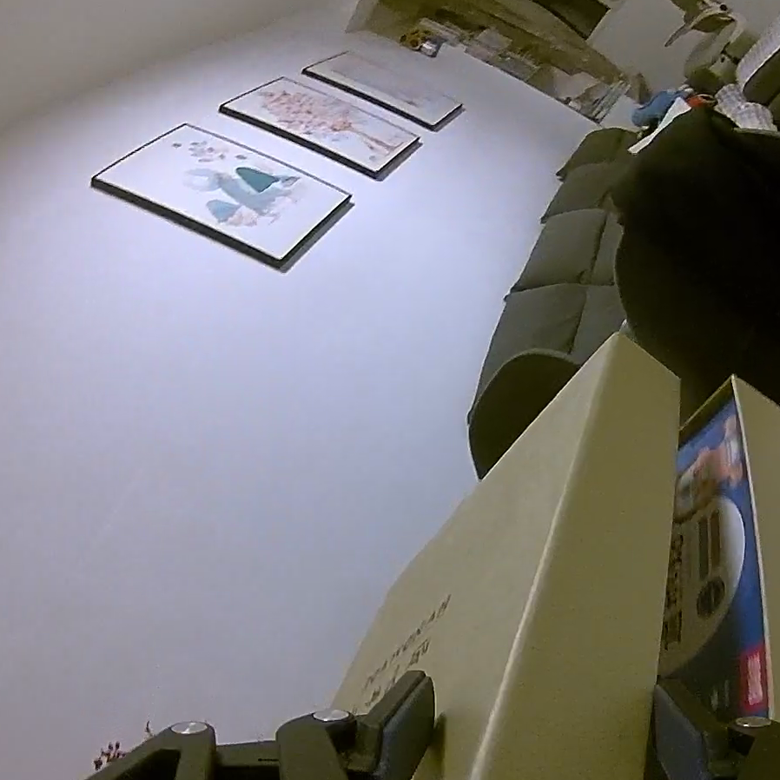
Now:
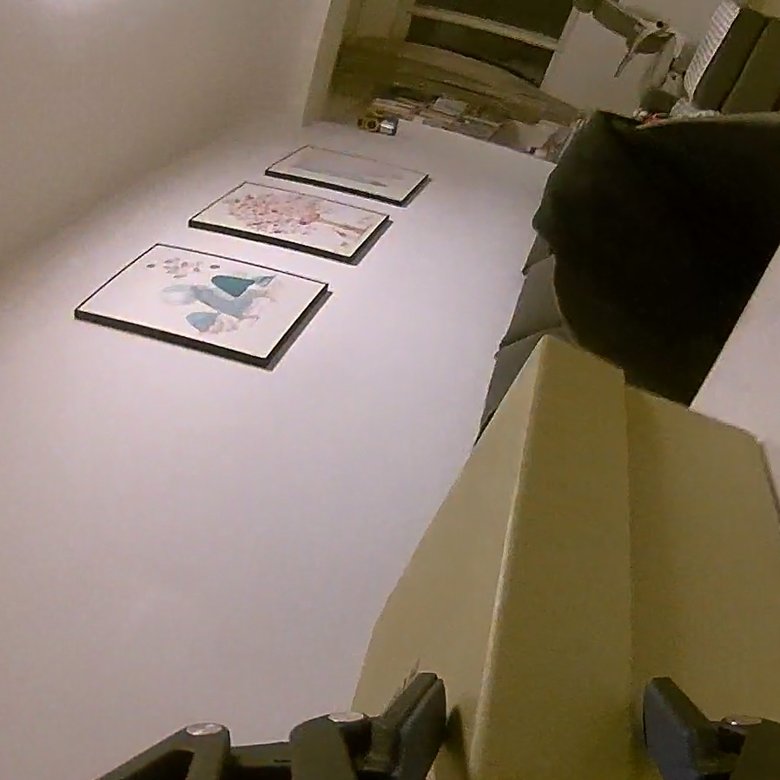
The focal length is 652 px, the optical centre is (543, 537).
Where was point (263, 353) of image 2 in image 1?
[279, 254]
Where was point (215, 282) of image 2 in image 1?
[240, 173]
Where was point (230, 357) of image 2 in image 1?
[245, 252]
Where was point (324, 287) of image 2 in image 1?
[347, 197]
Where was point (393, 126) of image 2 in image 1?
[435, 49]
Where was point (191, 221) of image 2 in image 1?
[222, 107]
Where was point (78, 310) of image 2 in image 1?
[96, 178]
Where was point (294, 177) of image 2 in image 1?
[331, 81]
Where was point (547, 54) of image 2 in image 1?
[601, 9]
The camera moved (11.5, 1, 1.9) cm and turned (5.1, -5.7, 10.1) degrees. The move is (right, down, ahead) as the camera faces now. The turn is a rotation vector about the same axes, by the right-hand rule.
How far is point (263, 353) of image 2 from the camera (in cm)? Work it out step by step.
Same point in image 1: (279, 254)
Lens distortion: too large to triangulate
Depth ≈ 164.2 cm
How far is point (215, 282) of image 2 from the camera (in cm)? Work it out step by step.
Same point in image 1: (240, 173)
Lens distortion: too large to triangulate
Depth ≈ 177.5 cm
